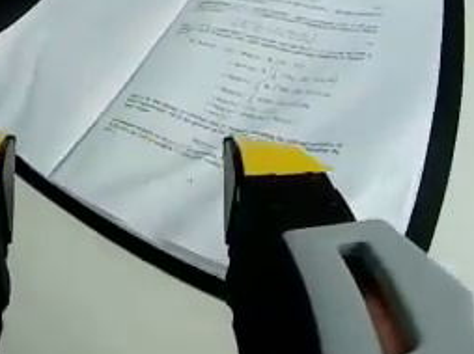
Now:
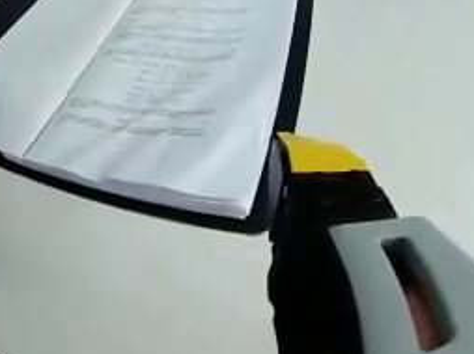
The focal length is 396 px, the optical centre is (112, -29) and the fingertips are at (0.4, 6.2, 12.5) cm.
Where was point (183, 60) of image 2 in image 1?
[297, 52]
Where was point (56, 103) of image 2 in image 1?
[109, 96]
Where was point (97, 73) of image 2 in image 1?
[171, 58]
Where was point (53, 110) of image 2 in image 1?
[102, 108]
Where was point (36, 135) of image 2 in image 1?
[74, 143]
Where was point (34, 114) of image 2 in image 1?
[76, 110]
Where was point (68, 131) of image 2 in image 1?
[119, 146]
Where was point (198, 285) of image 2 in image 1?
out of view
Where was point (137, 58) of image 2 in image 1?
[229, 43]
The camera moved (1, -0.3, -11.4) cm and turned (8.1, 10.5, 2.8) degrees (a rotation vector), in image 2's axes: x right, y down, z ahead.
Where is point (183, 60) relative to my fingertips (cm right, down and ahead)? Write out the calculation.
Match in image 1: (297, 52)
Lens distortion: too large to triangulate
Estimated depth ≈ 33.4 cm
Right of the camera ≈ 6.2 cm
Down from the camera ≈ 7.8 cm
From the fingertips = (right, down, depth) - fingertips = (6.2, 7.8, 33.4) - (0.4, 6.2, 12.5) = (5.8, 1.6, 20.9) cm
Is that point where the fingertips would close? no
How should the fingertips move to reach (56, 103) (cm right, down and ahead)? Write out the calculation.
Match in image 1: (109, 96)
Lens distortion: small
With the camera's turn undone = (109, 96) rotated by (-8.1, -10.5, -2.8) degrees = (41, 166)
Disparity in y = 166 - 103 = 63 px
Pixels from centre = 166 - (-29) = 195 px
Depth = (focal length * move down - pixels from centre * move ahead) / disparity = (396 * (-0.3) - 195 * (-11.4)) / 63 = (-118.8 - (-2223)) / 63 = 2104.2 / 63 = 33.4 cm
Right of the camera ≈ -4.9 cm
Down from the camera ≈ 11.7 cm
From the fingertips = (right, down, depth) - fingertips = (-4.9, 11.7, 33.4) - (0.4, 6.2, 12.5) = (-5.3, 5.5, 20.9) cm
Is that point where the fingertips would close? no
